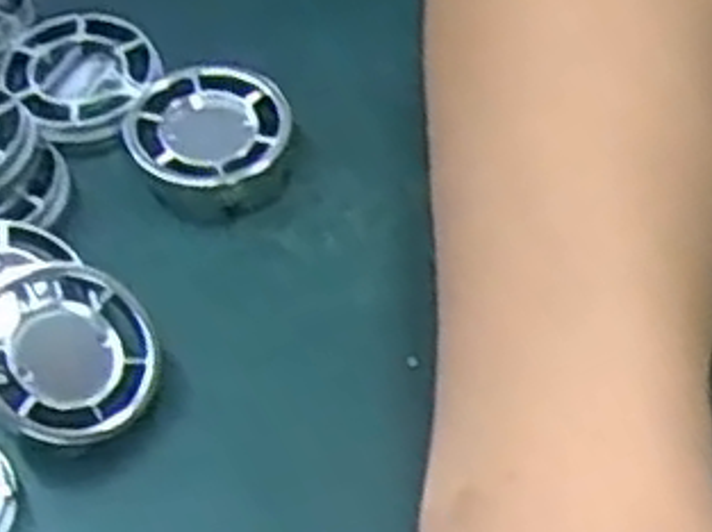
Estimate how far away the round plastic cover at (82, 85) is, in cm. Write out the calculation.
Endpoints: (131, 22), (43, 135)
Actual size ≈ 3.6 cm
Size in pixels = √((131 - 43)² + (135 - 22)²) = 143 px
Focal length ≈ 1400 px
Distance = focal length · actual size / size in pixels = 1400 · 3.6 / 143 = 35.2 cm
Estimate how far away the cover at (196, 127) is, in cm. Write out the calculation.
Endpoints: (121, 127), (292, 127)
Actual size ≈ 4.1 cm
Size in pixels = 292 - 121 = 171 px
Distance = focal length · actual size / size in pixels = 1400 · 4.1 / 171 = 33.6 cm
